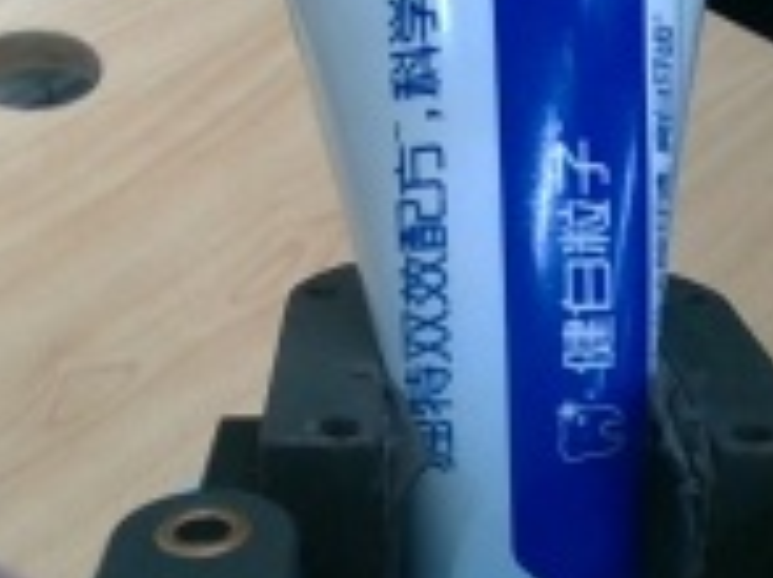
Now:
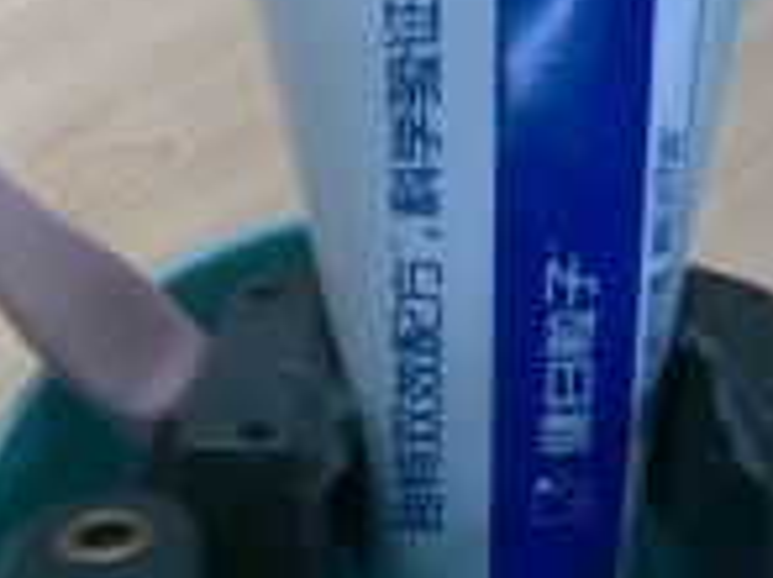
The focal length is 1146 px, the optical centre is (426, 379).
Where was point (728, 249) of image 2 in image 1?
hidden
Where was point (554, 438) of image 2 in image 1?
moved
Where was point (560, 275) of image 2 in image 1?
moved
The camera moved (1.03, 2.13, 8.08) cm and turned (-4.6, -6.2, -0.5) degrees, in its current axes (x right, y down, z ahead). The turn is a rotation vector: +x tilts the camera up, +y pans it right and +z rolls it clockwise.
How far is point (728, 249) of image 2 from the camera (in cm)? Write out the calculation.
Match in image 1: hidden, so can't triangulate
Depth by eye: about 25.6 cm
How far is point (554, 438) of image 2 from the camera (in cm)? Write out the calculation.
Match in image 1: it moved, so can't triangulate
Depth by eye: about 8.5 cm
